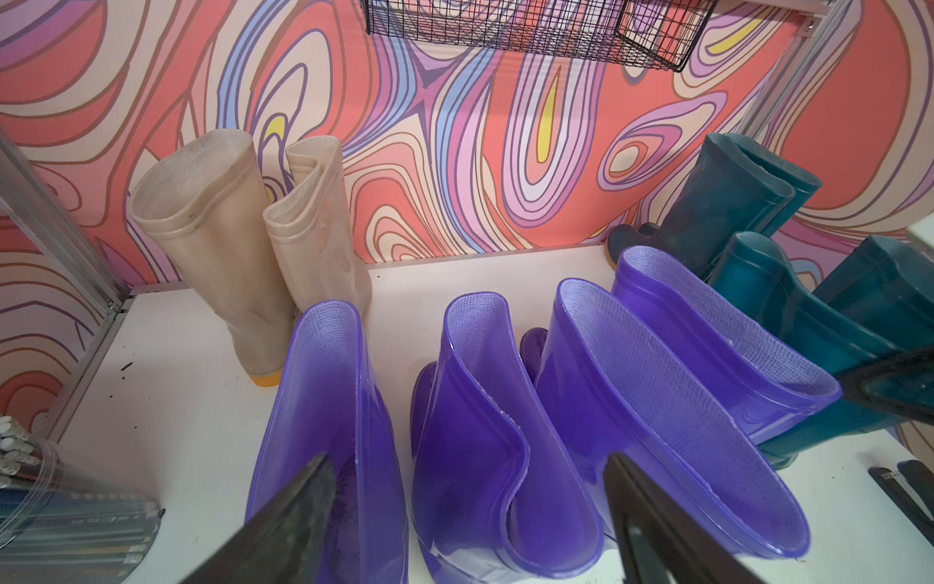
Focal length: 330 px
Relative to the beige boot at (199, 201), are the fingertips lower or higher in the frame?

lower

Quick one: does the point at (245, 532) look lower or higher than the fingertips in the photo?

lower

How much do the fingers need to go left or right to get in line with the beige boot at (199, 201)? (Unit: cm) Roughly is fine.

left: 22 cm

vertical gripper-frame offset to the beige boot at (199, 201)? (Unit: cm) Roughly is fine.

up: 3 cm

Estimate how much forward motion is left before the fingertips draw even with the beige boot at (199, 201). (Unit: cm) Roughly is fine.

about 20 cm

